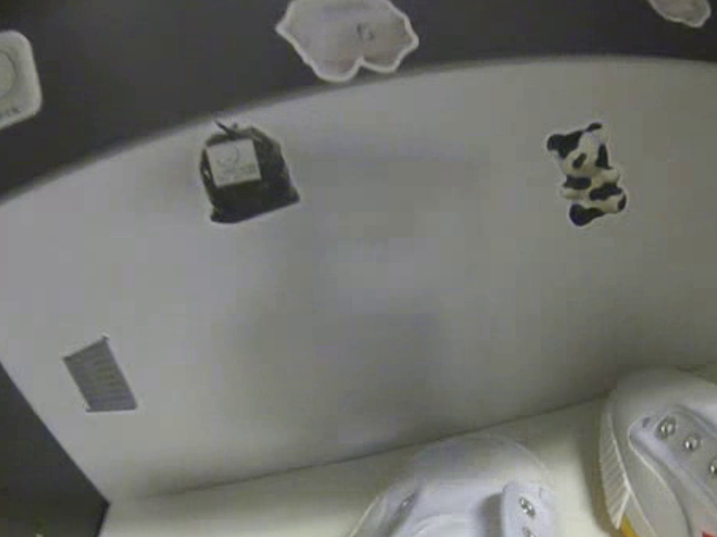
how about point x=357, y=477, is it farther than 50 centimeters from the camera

no

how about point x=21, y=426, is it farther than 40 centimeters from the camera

no

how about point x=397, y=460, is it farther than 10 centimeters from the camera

yes

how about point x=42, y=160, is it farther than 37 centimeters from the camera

no

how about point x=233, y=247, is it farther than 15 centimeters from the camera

yes

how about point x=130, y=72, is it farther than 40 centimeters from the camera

no

